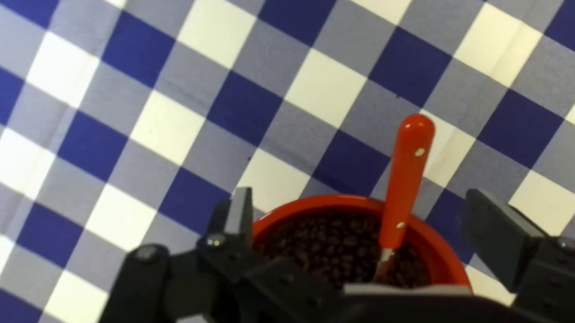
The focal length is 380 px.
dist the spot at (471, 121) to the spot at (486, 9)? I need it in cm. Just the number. 7.7
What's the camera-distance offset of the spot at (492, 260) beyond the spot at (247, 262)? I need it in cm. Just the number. 3.4
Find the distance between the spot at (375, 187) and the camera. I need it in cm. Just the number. 28.8
